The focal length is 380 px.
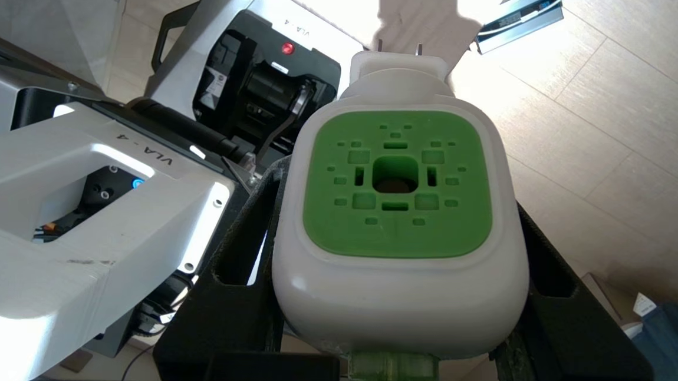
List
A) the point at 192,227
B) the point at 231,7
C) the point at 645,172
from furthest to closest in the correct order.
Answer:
the point at 645,172 > the point at 231,7 > the point at 192,227

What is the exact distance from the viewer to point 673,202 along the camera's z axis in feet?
3.695

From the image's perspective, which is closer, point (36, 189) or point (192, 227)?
point (36, 189)

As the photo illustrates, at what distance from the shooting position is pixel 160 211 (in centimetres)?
32.7

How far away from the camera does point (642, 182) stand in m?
1.111

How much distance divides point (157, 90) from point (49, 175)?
2.291ft

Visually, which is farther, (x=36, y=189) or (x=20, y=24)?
(x=20, y=24)

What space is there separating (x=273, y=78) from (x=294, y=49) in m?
0.102

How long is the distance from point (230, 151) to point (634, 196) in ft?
4.033

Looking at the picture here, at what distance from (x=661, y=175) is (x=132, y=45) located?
1.617 metres

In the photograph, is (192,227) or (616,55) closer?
(192,227)

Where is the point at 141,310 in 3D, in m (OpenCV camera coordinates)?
(-0.240, 0.146, 0.468)

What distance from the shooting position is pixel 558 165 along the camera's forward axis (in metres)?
1.125

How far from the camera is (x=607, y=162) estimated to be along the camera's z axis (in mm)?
1099

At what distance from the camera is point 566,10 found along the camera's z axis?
36.48 inches

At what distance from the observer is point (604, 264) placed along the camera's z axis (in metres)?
1.271

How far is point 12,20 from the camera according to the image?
115.5 centimetres

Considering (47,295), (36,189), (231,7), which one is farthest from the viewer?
(231,7)

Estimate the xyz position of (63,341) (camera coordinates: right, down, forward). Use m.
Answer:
(-0.172, 0.095, 0.241)

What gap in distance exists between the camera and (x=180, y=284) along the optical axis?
467 mm

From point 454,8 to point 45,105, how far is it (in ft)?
1.376

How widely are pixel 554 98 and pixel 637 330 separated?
0.660 metres

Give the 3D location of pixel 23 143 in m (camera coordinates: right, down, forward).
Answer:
(-0.256, -0.038, 0.313)
